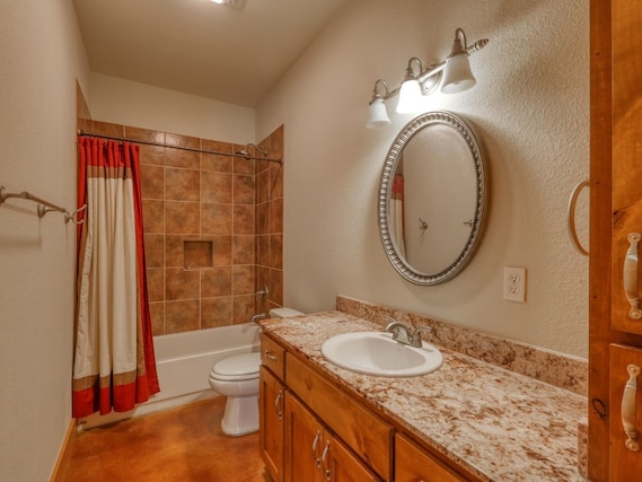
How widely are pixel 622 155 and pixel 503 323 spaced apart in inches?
28.1

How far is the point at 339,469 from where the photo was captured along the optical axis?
99 cm

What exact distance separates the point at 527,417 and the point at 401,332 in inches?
21.3

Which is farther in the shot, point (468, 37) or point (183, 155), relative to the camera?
point (183, 155)

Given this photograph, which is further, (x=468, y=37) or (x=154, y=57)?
(x=154, y=57)

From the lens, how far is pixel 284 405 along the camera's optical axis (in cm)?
134

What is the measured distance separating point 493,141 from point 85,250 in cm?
234

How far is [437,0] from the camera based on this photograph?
1276 mm

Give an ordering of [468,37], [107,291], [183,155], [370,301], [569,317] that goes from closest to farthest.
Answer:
[569,317] < [468,37] < [370,301] < [107,291] < [183,155]

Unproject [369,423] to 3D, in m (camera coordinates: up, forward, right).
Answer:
(-0.50, 0.86, 0.13)

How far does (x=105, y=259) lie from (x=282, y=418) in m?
1.58

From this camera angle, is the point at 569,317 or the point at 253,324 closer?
the point at 569,317

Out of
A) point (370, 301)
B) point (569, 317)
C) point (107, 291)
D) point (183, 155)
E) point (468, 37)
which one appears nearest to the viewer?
point (569, 317)

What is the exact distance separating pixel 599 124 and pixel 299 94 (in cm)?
210

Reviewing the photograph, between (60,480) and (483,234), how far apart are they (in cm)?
229

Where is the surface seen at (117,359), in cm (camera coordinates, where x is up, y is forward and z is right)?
(-79, 205, -135)

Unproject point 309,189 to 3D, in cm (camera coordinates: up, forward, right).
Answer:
(36, 218, -8)

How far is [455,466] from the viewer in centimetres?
64

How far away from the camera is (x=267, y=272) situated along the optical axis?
284 centimetres

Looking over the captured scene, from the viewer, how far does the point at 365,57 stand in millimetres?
1682

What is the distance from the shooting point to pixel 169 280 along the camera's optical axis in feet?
8.97

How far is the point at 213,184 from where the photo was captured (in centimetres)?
292

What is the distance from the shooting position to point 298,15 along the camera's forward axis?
1883 millimetres
